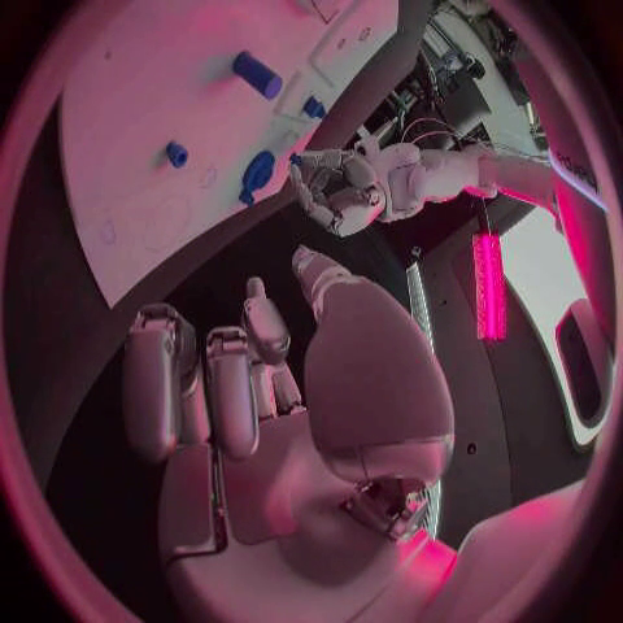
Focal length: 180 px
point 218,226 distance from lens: 27.5 centimeters
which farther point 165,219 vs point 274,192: Point 274,192
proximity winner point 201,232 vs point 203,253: Point 201,232
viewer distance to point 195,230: 20.8 centimeters
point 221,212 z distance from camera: 24.0 centimeters
